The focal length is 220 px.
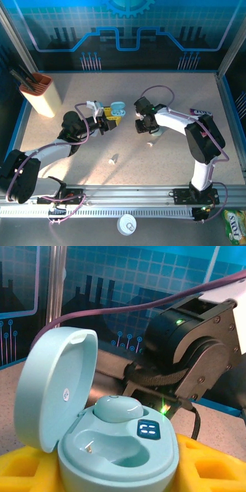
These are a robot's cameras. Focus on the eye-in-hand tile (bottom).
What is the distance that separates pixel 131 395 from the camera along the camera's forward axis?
0.680ft

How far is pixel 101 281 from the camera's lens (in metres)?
0.741

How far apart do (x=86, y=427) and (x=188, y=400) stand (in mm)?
157

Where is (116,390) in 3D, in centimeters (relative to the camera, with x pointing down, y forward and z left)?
(1.9, 18.9, 0.6)

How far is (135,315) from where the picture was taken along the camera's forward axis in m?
0.738

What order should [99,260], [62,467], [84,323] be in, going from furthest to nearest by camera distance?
1. [84,323]
2. [99,260]
3. [62,467]

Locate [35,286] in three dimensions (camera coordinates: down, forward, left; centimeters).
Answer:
(-27.7, 71.8, 29.6)

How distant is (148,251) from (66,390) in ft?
2.288

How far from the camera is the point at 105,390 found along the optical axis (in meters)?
0.186

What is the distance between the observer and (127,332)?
0.767 meters

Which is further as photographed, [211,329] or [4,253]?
[4,253]

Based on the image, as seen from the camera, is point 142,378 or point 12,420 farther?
point 12,420

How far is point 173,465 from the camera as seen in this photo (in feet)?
0.207

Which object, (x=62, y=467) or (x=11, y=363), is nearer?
(x=62, y=467)

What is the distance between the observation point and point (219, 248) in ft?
1.993

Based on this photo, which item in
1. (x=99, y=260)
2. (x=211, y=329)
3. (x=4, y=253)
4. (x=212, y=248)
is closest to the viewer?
(x=211, y=329)

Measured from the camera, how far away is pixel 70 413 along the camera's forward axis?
83 mm

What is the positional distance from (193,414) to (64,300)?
0.599 meters

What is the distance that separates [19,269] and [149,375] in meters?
0.640

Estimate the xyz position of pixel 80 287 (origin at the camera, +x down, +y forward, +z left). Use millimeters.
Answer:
(-292, 772, 150)

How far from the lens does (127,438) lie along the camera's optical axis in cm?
7.0

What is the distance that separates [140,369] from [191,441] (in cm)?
11.1

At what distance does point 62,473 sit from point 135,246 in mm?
738
